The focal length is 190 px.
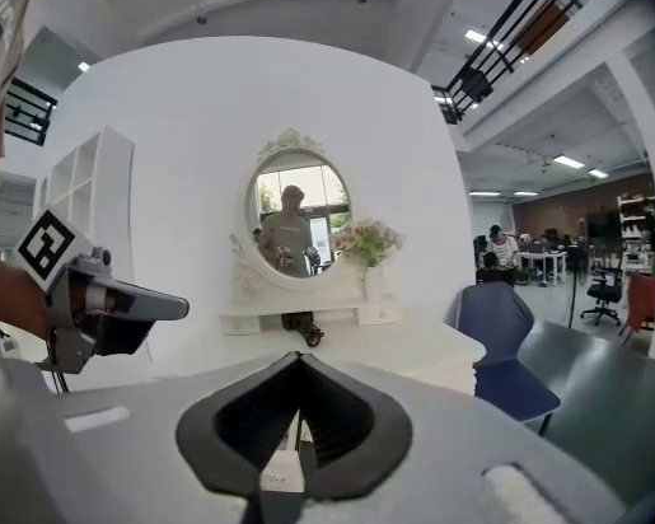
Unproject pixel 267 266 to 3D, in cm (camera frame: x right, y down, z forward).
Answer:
(-24.9, 1.9, 78.0)

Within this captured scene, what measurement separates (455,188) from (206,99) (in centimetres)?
140.7

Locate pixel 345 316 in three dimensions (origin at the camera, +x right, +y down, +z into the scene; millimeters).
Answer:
(76, 223, 788)

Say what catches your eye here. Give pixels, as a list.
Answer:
- oval mirror [298, 220]

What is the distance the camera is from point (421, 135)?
0.849m

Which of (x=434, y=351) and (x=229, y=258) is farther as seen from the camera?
(x=229, y=258)

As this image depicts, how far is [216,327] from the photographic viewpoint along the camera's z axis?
2.474 ft

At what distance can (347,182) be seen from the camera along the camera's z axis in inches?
30.81

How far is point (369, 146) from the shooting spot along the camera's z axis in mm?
809

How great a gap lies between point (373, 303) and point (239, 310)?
1.689 ft

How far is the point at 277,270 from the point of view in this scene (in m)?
0.804

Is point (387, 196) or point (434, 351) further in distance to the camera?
point (387, 196)

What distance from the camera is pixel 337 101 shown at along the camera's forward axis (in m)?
0.790

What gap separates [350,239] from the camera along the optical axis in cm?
67.6

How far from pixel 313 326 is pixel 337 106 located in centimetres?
98.4

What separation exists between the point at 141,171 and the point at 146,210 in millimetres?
271

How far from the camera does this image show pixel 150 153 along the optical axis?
75.5 centimetres
